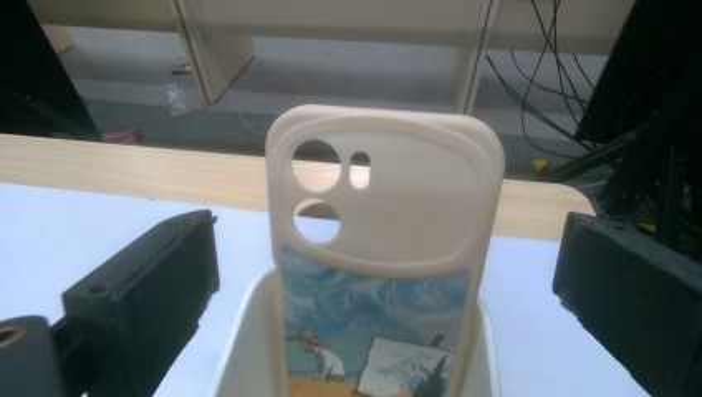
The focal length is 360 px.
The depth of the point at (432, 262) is 13.1 centimetres.
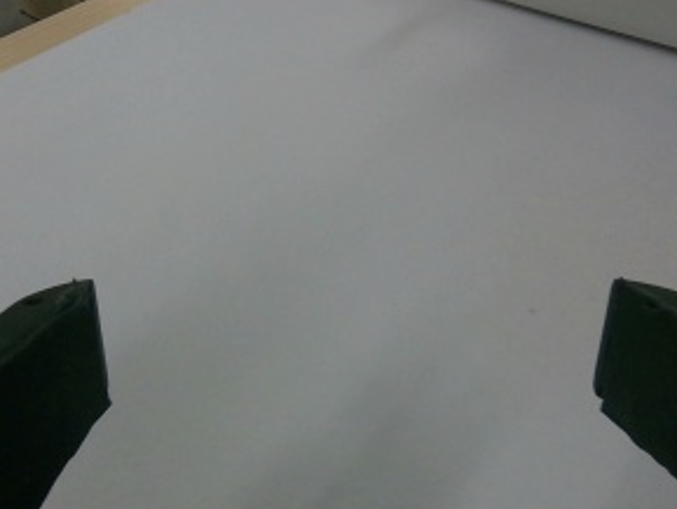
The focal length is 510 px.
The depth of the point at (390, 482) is 16.6 centimetres.
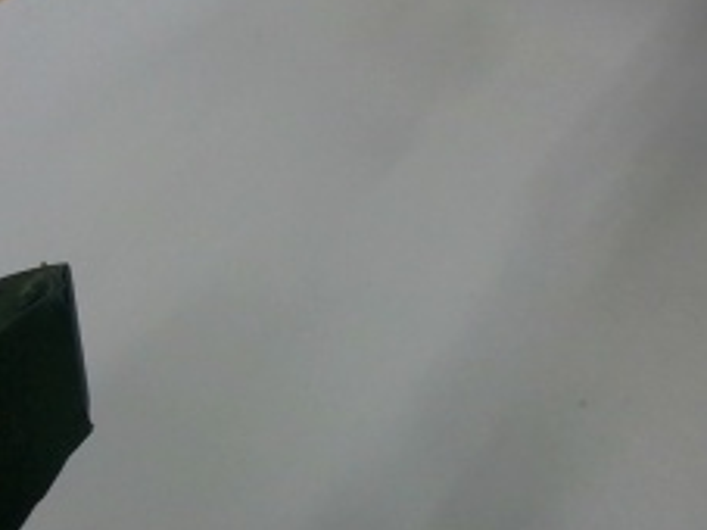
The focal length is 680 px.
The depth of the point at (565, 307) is 21.6 centimetres.
